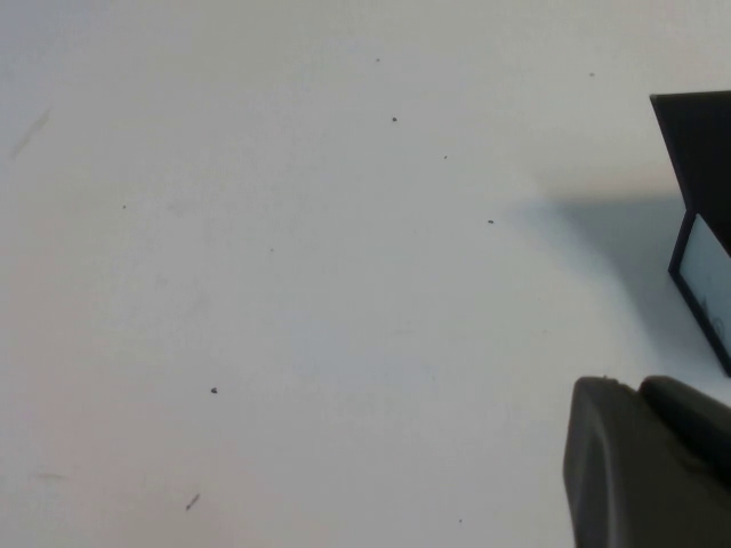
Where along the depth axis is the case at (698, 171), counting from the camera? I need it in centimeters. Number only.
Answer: 29.0
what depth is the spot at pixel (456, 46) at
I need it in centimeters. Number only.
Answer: 49.8
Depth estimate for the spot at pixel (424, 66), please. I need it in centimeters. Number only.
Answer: 48.0
